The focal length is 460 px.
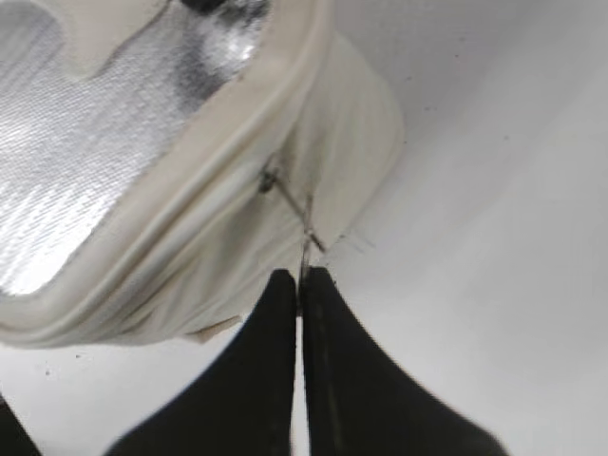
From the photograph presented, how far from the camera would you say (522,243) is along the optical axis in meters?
0.21

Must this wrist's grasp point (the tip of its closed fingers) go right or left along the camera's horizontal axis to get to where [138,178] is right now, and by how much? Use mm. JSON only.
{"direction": "left", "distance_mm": 40}

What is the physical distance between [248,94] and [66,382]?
24.8cm

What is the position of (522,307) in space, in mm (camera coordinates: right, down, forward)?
(95, 42, 205)

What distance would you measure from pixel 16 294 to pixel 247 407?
0.10 metres

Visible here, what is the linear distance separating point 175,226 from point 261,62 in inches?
1.74

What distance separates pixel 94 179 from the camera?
122 millimetres

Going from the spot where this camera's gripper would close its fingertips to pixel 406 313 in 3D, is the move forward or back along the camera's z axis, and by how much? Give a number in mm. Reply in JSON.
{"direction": "forward", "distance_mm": 99}

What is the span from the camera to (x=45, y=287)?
0.12 m

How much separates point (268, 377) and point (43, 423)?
10.85 inches

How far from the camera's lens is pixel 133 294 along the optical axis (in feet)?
0.38

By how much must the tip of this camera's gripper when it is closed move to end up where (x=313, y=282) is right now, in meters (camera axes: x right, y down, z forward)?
(0.003, -0.009, -0.013)

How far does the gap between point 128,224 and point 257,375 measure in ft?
0.18

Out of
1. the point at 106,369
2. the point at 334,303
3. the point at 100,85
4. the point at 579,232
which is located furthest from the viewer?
the point at 106,369

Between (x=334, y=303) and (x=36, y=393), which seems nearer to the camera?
(x=334, y=303)

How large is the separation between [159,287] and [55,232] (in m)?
0.03

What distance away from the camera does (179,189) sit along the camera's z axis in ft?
0.36

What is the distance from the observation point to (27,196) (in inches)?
5.27

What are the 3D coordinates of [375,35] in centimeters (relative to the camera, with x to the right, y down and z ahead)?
(3.6, -9.0, 24.0)

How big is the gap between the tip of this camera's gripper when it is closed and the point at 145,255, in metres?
0.04

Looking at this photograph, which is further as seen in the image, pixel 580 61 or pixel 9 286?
pixel 580 61

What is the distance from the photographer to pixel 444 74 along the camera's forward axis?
0.743 ft

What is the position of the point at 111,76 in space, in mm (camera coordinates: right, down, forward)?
(-53, -37, 129)

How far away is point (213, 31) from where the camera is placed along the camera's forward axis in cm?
12.0

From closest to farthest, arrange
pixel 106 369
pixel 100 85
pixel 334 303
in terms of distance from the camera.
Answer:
pixel 334 303
pixel 100 85
pixel 106 369

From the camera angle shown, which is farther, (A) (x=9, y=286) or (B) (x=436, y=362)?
(B) (x=436, y=362)

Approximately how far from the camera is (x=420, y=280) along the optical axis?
0.22 m
